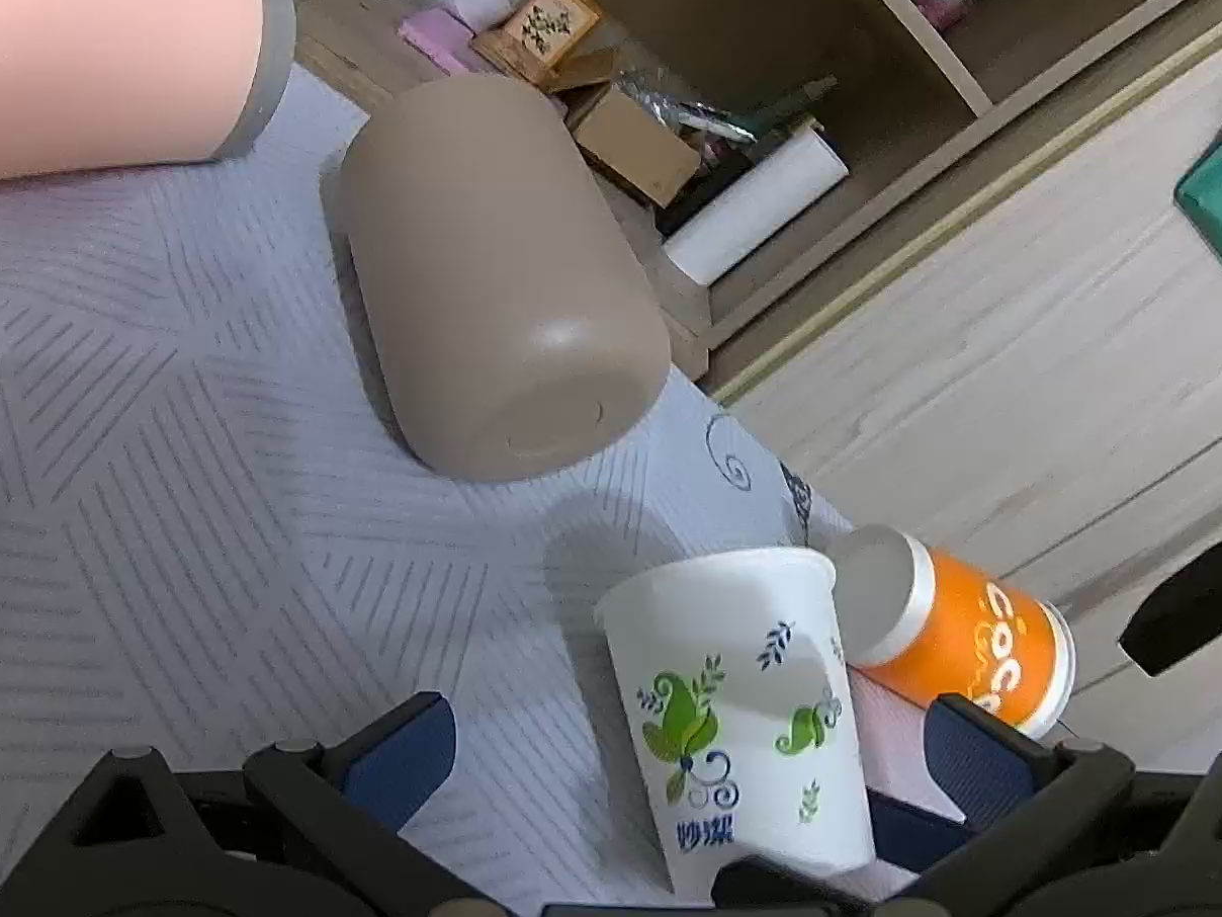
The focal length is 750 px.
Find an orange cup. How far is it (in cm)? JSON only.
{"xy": [925, 622], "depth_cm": 28.0}
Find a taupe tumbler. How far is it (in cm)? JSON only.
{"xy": [514, 317], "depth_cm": 15.4}
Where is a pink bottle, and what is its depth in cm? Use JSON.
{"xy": [120, 74], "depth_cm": 11.2}
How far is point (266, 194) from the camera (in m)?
0.187
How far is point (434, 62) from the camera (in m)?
0.520
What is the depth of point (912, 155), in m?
0.539
